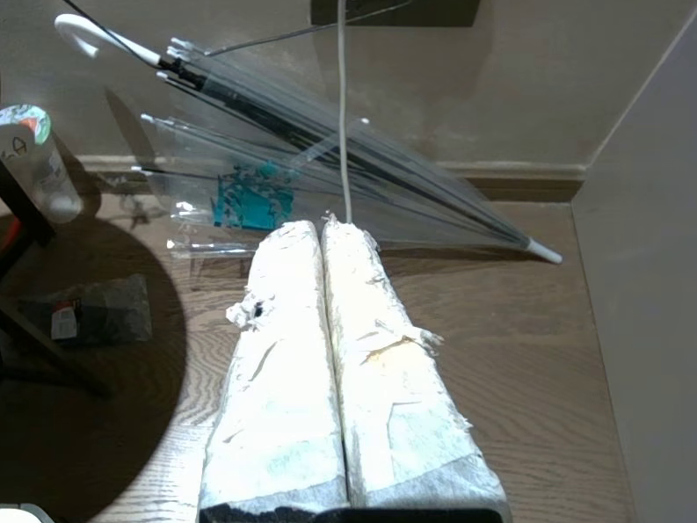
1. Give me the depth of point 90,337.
It's about 0.75 meters away.
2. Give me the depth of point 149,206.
It's about 0.88 meters away.
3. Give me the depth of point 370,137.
It's about 0.67 meters away.
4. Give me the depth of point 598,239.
It's about 0.81 meters away.
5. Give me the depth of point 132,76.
It's about 0.68 meters away.
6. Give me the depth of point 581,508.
It's about 0.70 meters away.
